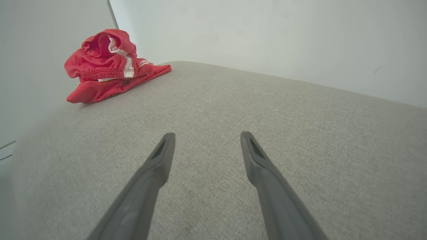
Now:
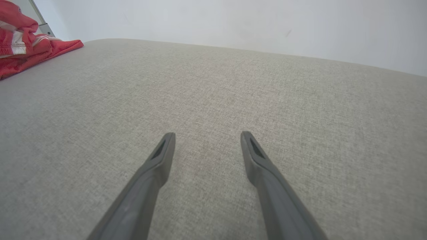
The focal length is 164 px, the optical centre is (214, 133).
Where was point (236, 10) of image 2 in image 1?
[316, 40]
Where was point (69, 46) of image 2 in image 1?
[161, 70]
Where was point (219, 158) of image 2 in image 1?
[393, 232]
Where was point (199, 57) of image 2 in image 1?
[300, 94]
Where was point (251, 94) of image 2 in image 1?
[390, 152]
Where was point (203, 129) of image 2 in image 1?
[358, 192]
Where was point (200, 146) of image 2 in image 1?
[366, 214]
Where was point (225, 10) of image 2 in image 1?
[304, 39]
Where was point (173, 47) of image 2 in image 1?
[262, 78]
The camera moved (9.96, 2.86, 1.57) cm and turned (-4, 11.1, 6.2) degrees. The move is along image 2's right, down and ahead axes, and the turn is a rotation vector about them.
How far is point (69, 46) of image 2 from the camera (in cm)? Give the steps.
Match in image 1: (161, 70)
Lens distortion: too large to triangulate
Depth by eye ≈ 35.6 cm
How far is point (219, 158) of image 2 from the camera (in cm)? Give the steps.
Match in image 1: (393, 232)
Lens distortion: too large to triangulate
Depth by eye ≈ 11.1 cm
